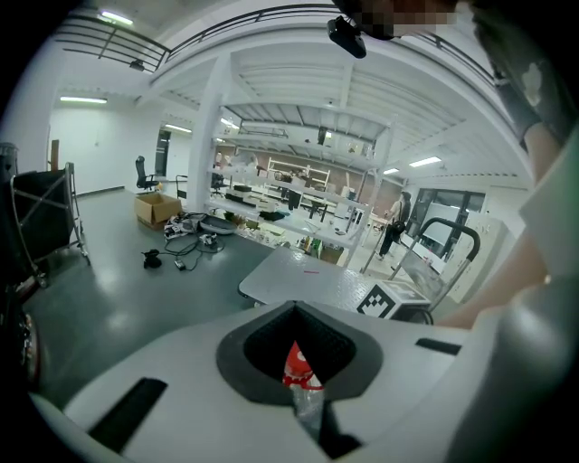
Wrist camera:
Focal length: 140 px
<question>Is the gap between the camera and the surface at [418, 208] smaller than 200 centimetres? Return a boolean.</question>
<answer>False</answer>
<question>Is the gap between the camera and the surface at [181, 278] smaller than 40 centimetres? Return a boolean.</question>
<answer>False</answer>
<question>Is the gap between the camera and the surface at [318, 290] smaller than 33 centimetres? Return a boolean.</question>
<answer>False</answer>
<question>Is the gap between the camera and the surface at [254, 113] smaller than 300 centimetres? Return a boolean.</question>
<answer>True</answer>
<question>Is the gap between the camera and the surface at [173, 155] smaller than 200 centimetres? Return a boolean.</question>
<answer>False</answer>
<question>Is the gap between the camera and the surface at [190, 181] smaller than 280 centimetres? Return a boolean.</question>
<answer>True</answer>
